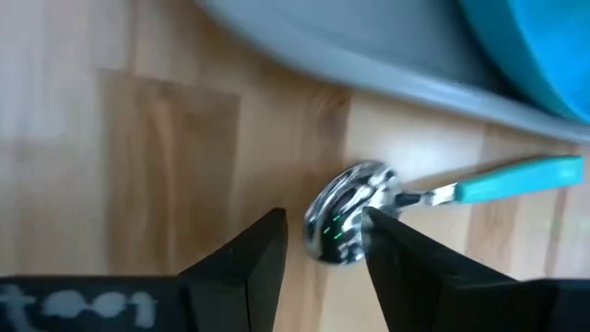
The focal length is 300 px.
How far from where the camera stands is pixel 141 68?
7.7 cm

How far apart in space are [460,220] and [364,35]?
0.331 feet

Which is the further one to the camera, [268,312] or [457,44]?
[457,44]

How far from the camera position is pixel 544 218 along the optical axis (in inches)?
7.30

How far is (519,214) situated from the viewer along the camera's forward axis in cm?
17.0

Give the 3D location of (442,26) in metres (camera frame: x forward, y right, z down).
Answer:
(0.122, 0.060, -0.059)

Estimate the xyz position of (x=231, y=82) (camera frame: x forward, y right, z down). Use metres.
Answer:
(0.088, -0.019, -0.026)

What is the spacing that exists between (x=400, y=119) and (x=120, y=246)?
106 millimetres

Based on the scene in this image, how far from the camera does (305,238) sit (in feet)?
0.342

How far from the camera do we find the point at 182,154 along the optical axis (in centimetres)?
8.5

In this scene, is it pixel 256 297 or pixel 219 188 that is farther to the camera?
pixel 219 188

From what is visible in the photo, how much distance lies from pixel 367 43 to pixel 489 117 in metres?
0.060

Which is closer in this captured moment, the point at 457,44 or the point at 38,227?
the point at 38,227

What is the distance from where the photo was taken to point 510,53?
0.110 meters

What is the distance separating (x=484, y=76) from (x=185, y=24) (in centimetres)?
13.0

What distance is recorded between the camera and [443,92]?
10.3cm

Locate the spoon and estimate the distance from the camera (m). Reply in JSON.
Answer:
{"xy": [355, 211], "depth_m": 0.104}

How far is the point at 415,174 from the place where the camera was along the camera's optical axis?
0.128m
